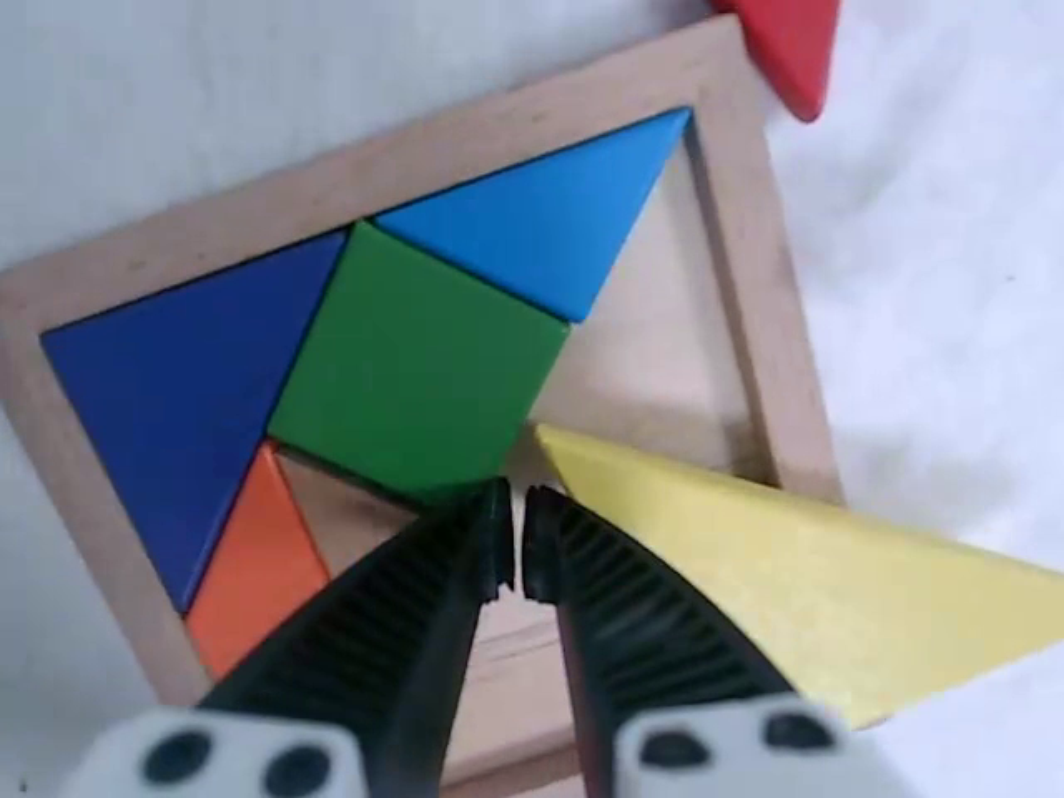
Q1. If the photo is flipped horizontally, on which side of the yellow triangle seen at (x=873, y=614) would the dark blue triangle seen at (x=172, y=378) appear: left or right?
A1. right

Q2. Hauling the yellow triangle seen at (x=873, y=614) over to the green square seen at (x=423, y=364), which side of the yellow triangle seen at (x=873, y=614) is the leading side, left or right?
A2. left

Q3. From the camera's view, does putting your hand on the left side of the green square seen at (x=423, y=364) and pushing move the green square seen at (x=423, y=364) toward the dark blue triangle seen at (x=172, y=378)?
A3. no

